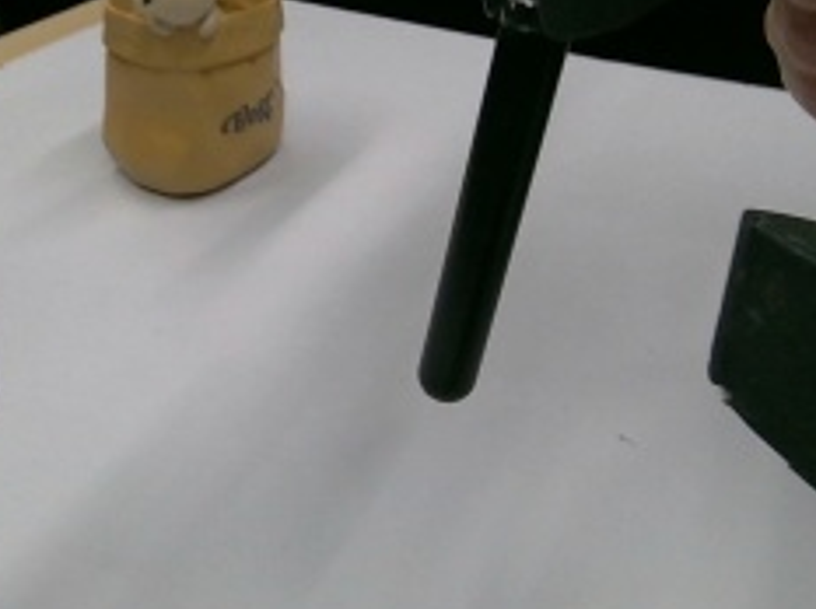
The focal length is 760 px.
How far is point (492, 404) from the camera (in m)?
0.239
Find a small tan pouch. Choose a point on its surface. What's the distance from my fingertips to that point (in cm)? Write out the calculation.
Where the fingertips would meet: pixel (365, 251), depth ≈ 11.2 cm
Small tan pouch: pixel (190, 82), depth ≈ 30.5 cm
Forward = object depth - fingertip depth = 30.5 - 11.2 = 19.3 cm
Right of the fingertips ≈ -5.3 cm
Down from the fingertips ≈ -6.5 cm
Distance = √(forward² + right² + down²) = √(19.3² + (-5.3)² + (-6.5)²) = 21.0 cm
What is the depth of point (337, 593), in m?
0.191
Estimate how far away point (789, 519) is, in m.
0.204
